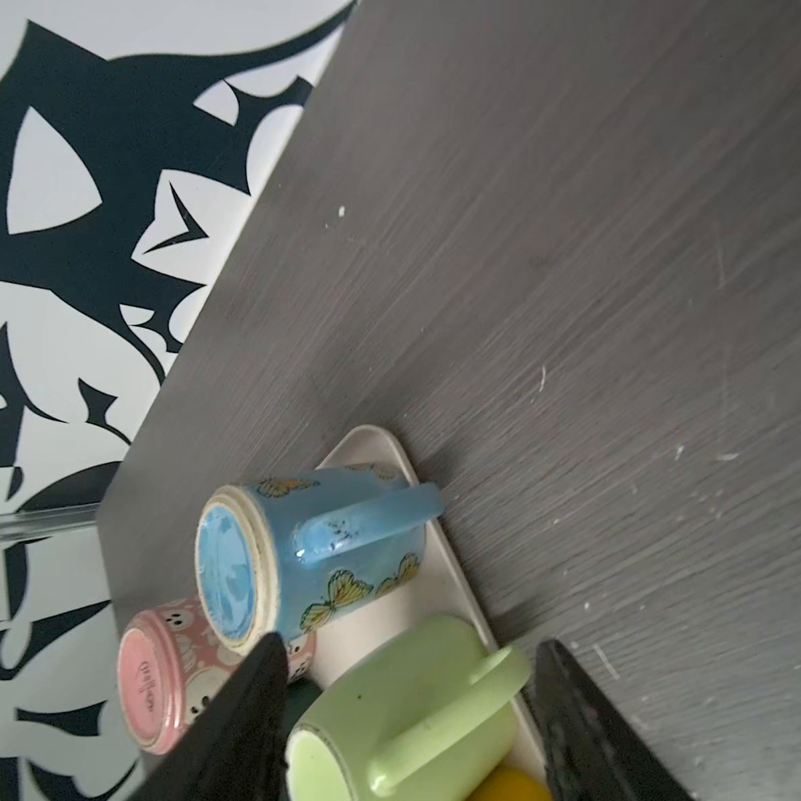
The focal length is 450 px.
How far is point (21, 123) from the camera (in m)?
0.348
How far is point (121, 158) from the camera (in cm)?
39.7
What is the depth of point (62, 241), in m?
0.431
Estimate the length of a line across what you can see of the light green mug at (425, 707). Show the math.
Real size: about 10.8 cm
Endpoints: (310, 707), (513, 707)
Apparent size = 513 - 310 = 203 px
